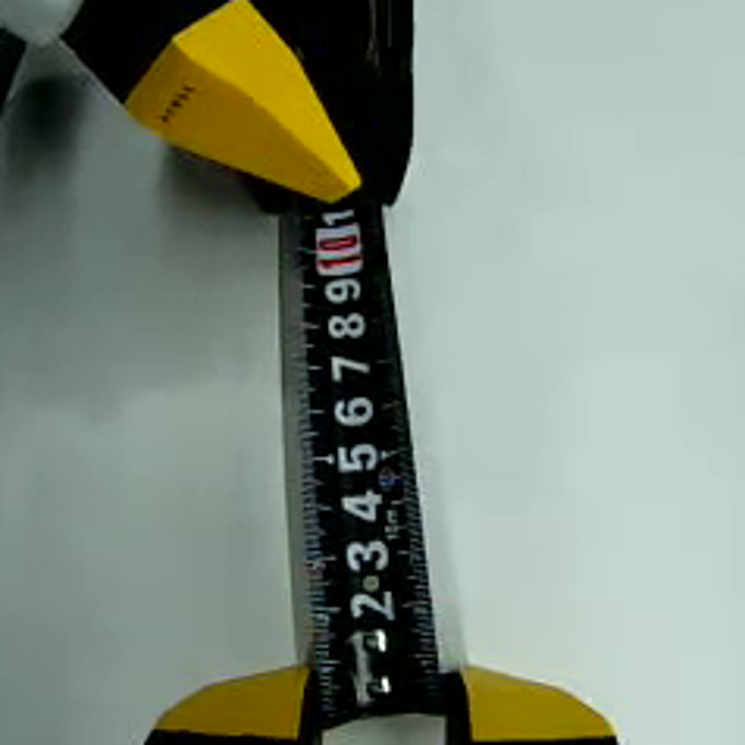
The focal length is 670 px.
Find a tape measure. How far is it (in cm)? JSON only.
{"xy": [361, 549], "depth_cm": 12.1}
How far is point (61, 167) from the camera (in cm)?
17.5
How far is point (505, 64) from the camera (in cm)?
18.3
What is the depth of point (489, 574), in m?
0.131
